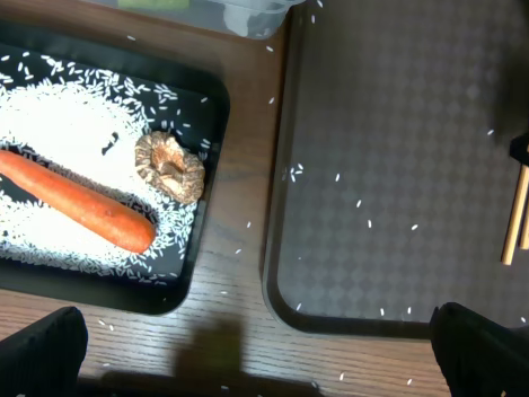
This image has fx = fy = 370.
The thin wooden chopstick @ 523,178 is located 14 inches from the end effector's fingertips.
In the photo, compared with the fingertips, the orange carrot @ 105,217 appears higher.
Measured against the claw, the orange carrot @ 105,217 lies left.
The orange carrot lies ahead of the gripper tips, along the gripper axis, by 7 inches.
